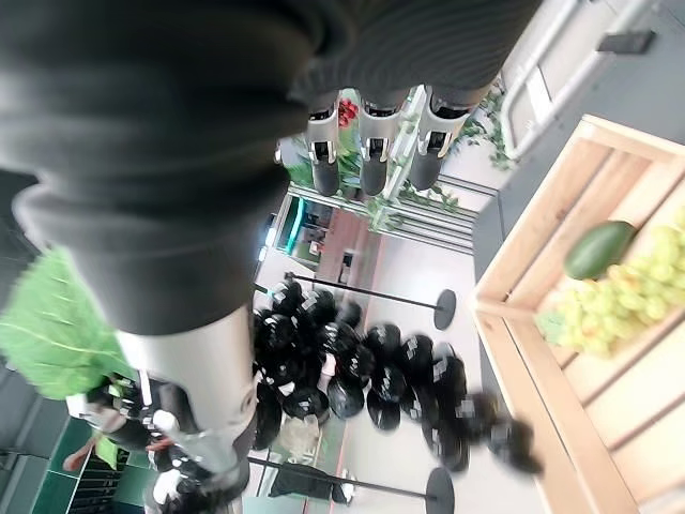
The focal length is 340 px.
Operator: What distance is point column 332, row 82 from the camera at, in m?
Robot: 0.072m, roughly.
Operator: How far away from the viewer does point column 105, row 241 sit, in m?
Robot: The camera is 0.063m from point column 105, row 241.
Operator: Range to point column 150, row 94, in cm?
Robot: I'd say 4.8cm.
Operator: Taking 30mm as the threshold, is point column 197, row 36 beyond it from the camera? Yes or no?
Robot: yes
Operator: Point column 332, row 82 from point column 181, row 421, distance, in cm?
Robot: Approximately 10.4cm.
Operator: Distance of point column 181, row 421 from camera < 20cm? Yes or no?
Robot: yes
